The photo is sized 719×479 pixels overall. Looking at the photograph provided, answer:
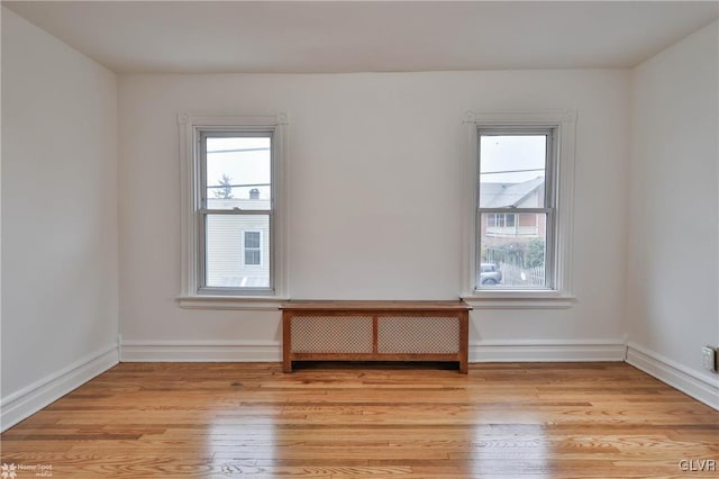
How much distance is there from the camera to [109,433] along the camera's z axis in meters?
2.09

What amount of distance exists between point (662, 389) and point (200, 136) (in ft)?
13.0

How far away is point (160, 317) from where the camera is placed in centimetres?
317

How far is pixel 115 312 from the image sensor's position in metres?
3.13

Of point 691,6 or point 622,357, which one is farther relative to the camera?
point 622,357

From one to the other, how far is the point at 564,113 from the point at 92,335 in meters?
4.09

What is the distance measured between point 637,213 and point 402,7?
2.40 meters

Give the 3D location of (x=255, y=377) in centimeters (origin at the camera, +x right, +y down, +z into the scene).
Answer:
(-78, 104, 286)

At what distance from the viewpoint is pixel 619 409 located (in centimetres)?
235

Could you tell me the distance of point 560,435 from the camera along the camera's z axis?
2.07 m

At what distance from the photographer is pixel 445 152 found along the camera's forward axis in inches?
122

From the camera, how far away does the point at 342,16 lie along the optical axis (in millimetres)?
2244

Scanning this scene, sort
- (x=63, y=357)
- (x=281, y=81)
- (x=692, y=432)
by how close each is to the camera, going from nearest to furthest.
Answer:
(x=692, y=432) < (x=63, y=357) < (x=281, y=81)

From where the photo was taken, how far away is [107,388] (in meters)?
2.67

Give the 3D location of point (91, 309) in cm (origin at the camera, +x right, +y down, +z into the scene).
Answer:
(-203, 53, 287)

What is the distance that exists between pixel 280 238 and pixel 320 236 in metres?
0.33

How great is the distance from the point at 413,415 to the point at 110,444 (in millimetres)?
1656

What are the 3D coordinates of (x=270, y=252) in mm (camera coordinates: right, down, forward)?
(-761, 110, 3230)

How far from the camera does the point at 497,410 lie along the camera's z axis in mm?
2342

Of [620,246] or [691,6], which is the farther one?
[620,246]

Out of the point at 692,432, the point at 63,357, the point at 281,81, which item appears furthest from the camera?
the point at 281,81

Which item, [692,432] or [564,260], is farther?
[564,260]

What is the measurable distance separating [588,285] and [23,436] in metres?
3.94
